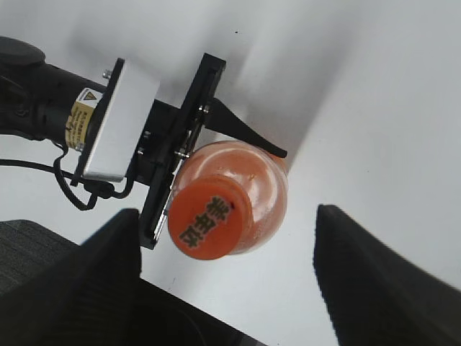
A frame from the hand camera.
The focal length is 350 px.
how much do we translate the arm in the plane at right angles to the fingers to target the cap seen at 209,224
Report lengths in centimeters. -> left 0.7 centimetres, up 0.1 centimetres
